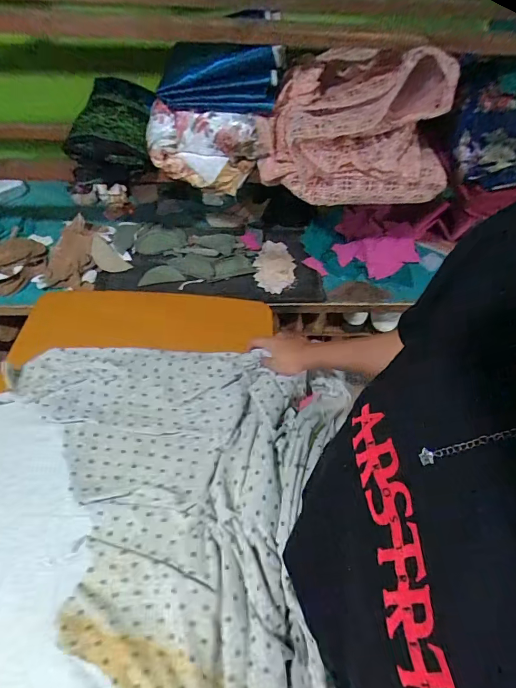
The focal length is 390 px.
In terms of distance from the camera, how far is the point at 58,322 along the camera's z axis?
759 mm

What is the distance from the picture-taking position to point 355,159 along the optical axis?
0.662 metres

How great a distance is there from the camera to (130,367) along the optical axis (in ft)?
2.230

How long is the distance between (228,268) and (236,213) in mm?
231

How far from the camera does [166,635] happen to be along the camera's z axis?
18.86 inches

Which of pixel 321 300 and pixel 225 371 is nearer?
pixel 225 371

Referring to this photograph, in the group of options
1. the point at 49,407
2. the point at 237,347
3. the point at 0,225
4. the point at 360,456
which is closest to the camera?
the point at 360,456

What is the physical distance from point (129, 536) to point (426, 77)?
798 millimetres

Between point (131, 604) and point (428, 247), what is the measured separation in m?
0.960

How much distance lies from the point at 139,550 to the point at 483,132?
841 millimetres

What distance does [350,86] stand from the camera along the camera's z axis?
0.650 metres

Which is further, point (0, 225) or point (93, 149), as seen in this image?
point (0, 225)

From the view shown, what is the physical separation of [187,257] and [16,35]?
49.1cm

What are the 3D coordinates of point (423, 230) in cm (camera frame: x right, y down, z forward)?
(41.1, -28.3, 98.3)

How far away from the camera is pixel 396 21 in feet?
1.872

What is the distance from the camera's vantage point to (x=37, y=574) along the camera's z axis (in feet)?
1.711

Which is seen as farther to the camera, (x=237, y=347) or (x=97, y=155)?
(x=237, y=347)

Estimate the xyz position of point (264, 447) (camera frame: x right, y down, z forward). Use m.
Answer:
(0.009, 0.149, 0.567)

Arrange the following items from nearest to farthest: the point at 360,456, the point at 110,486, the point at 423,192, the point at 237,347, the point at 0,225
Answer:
the point at 360,456 < the point at 110,486 < the point at 423,192 < the point at 237,347 < the point at 0,225

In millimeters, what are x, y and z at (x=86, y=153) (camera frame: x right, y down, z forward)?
(-295, -328, 680)

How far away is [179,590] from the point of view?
0.486 metres

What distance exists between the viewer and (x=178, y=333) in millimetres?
825

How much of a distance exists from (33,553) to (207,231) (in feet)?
2.481
